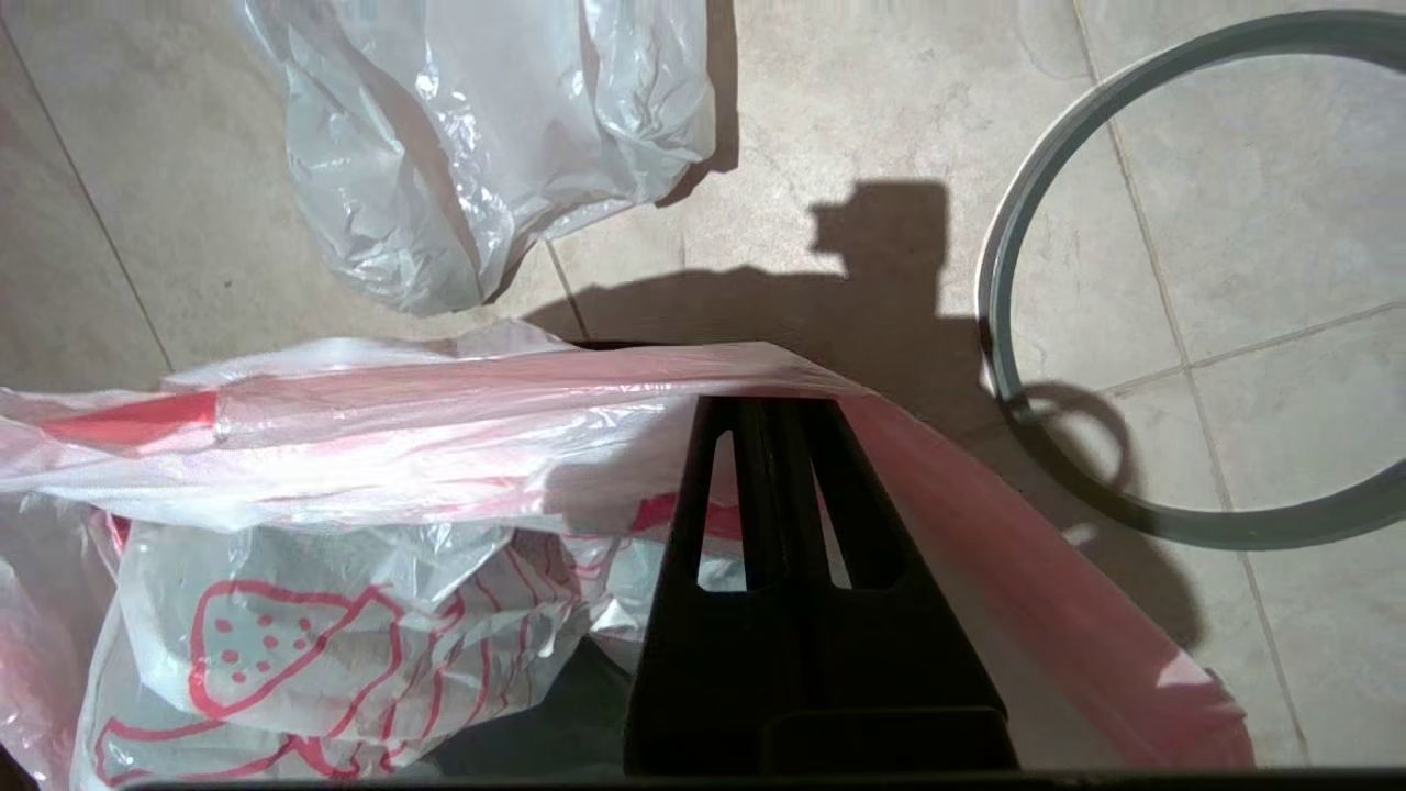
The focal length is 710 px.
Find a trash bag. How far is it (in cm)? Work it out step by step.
Pixel: (500, 119)
Opposite edges: (289, 158), (703, 158)
Size in pixels = 703 - 289 = 414 px
Actual size ≈ 19.5 cm
Distance from the camera = focal length · actual size / size in pixels = 710 · 19.5 / 414 = 33.4 cm
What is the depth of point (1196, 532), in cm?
36.9
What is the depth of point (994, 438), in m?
0.382
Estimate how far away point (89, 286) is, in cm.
50.4
